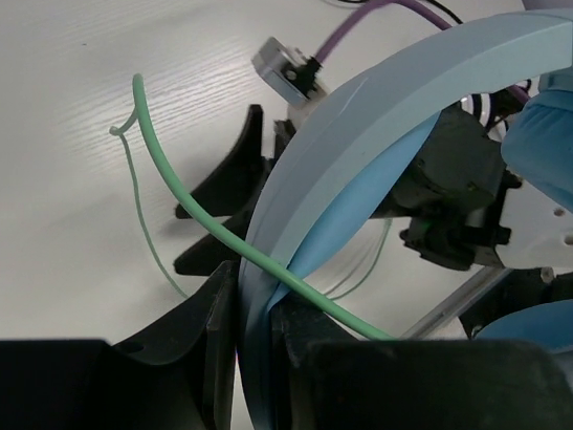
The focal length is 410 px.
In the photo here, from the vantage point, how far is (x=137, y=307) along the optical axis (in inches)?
15.44

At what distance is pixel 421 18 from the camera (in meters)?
0.582

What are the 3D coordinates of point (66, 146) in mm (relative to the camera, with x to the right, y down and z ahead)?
(-206, -64, 376)

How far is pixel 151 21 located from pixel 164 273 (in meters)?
0.258

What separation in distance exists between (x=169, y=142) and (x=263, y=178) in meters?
0.124

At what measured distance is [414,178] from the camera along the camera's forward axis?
260 millimetres

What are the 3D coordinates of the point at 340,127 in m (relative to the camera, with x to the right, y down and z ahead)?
(0.013, -0.020, 0.096)

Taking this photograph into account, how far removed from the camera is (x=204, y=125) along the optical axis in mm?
436

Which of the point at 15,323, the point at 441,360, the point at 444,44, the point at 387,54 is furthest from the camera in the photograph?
the point at 387,54

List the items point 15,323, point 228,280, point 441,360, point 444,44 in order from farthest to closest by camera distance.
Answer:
point 15,323, point 228,280, point 444,44, point 441,360

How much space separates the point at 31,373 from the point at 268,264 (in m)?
0.070

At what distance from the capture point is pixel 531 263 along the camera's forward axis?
31.3 cm

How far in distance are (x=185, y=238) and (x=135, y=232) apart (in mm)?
50

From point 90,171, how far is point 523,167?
0.363 m

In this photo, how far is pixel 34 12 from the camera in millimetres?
373

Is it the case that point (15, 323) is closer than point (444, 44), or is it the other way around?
point (444, 44)

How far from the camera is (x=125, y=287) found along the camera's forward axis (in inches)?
15.29

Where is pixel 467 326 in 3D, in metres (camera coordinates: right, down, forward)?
(0.249, 0.154, 0.568)

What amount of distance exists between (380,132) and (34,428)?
81mm

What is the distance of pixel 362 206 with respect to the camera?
10.5cm

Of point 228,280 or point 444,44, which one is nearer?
point 444,44

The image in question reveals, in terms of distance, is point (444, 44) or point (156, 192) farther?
point (156, 192)

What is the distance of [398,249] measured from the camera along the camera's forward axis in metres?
0.535
